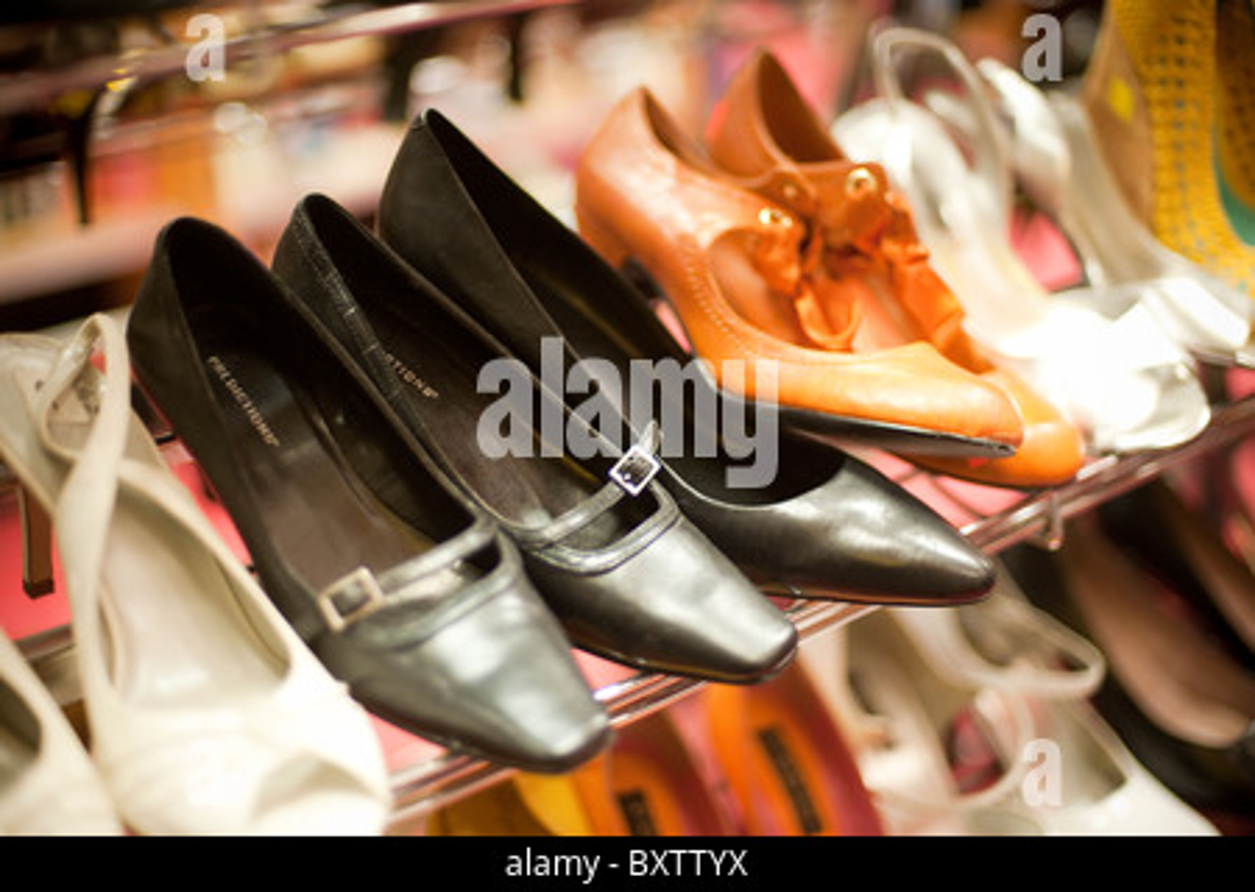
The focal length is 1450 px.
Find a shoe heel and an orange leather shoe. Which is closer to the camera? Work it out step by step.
Shoe heel: pixel (34, 544), depth ≈ 46.8 cm
Orange leather shoe: pixel (771, 296), depth ≈ 53.4 cm
Compare the depths: 46.8 < 53.4
Answer: shoe heel
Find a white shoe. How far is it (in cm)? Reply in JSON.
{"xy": [997, 280], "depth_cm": 61.9}
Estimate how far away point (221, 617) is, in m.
0.431
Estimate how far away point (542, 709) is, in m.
0.388
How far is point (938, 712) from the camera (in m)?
0.670
